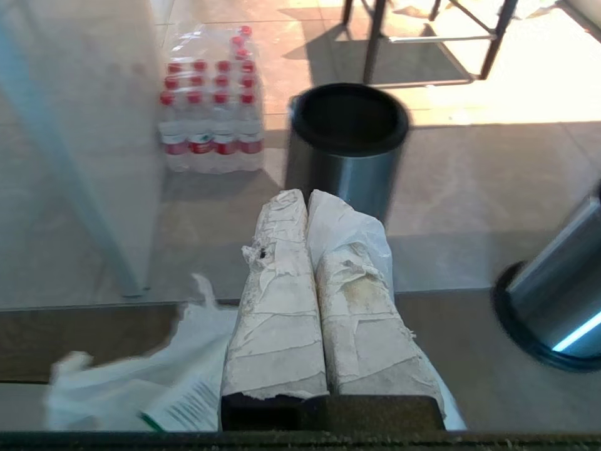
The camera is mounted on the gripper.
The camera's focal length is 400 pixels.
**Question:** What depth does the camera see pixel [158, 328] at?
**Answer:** ~774 millimeters

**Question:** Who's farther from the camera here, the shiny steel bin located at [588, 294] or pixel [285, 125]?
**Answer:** pixel [285, 125]

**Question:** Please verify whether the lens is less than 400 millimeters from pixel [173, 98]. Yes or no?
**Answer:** no

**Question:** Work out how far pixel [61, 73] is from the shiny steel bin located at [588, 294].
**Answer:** ~831 millimeters

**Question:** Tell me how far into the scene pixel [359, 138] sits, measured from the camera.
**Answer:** ~790 millimeters

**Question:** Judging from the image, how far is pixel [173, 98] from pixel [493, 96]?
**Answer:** ~998 millimeters

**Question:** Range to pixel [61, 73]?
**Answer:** ~503 millimeters

